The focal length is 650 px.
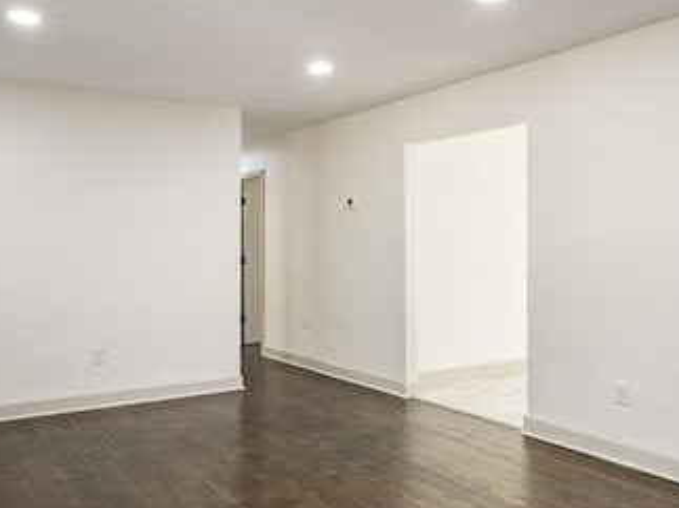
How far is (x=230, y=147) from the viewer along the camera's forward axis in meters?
5.72

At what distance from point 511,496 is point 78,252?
3543mm

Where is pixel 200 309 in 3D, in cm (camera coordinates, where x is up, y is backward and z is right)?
(-48, -555, -120)

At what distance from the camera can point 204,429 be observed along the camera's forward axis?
4.47 m

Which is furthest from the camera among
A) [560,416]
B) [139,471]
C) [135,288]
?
[135,288]

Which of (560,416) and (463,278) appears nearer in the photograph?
(560,416)

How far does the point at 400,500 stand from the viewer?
3279mm

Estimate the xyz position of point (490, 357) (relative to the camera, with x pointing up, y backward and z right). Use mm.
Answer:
(-998, -6350, 1433)

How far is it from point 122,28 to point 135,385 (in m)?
2.89

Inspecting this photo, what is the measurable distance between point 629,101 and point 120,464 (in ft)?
11.9

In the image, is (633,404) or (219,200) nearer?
(633,404)

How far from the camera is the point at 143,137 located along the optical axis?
5.29 m

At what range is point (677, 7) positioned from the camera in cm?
347

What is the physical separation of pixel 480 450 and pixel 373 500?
1.12 meters

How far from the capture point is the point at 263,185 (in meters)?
7.53

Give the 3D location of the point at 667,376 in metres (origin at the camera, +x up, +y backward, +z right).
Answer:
(-0.68, -3.71, 1.79)

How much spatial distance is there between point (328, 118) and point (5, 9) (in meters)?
3.43

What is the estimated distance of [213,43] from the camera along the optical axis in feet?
12.6

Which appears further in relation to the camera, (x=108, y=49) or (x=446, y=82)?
(x=446, y=82)

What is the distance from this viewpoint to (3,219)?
4660mm

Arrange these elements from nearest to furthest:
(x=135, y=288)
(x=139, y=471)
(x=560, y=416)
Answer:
(x=139, y=471)
(x=560, y=416)
(x=135, y=288)

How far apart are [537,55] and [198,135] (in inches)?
110

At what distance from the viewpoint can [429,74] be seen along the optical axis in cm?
473
